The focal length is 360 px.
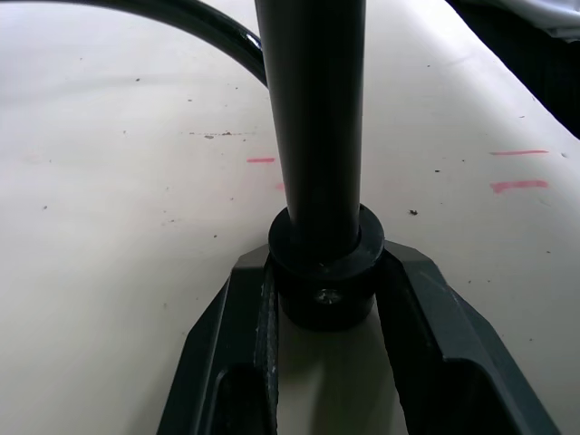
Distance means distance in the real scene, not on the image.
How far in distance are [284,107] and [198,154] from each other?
4.32 inches

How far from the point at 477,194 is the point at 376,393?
0.284ft

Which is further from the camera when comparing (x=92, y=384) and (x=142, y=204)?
(x=142, y=204)

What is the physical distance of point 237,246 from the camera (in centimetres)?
12.3

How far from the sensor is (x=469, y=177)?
0.467 feet

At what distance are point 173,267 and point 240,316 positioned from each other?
0.059m

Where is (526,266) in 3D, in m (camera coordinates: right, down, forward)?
(0.074, 0.015, 0.111)

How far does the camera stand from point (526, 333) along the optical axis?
9.5cm

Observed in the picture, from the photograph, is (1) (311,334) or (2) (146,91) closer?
(1) (311,334)

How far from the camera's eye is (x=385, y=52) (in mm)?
230

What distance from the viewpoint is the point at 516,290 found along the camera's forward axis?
10.5 centimetres

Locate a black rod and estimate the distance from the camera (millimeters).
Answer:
(312,117), 61 millimeters

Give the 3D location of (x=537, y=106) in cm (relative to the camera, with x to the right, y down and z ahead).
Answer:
(12.1, -5.4, 17.1)

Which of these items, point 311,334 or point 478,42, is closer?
point 311,334

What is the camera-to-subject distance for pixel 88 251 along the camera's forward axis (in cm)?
12.4

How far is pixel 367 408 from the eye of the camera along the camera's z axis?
0.281 ft

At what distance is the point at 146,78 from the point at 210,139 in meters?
0.087

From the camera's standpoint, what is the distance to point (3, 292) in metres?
0.114
